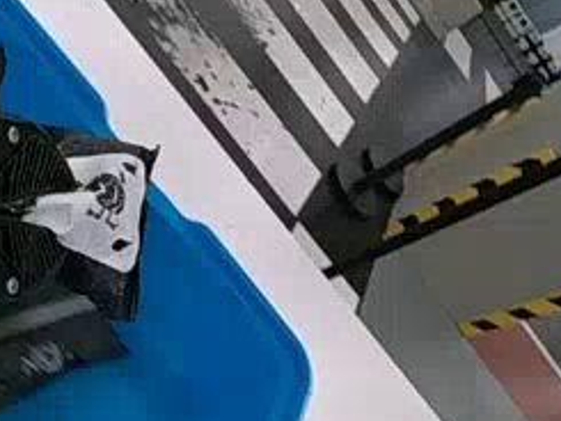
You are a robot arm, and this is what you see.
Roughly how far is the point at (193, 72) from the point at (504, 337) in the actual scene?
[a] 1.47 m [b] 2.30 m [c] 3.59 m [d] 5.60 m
b
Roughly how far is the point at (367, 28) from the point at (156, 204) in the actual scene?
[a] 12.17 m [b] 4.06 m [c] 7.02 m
b
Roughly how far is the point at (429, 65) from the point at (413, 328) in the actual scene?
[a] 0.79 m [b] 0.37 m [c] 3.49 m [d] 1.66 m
c
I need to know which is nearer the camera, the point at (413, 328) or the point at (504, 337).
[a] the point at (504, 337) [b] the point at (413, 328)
b
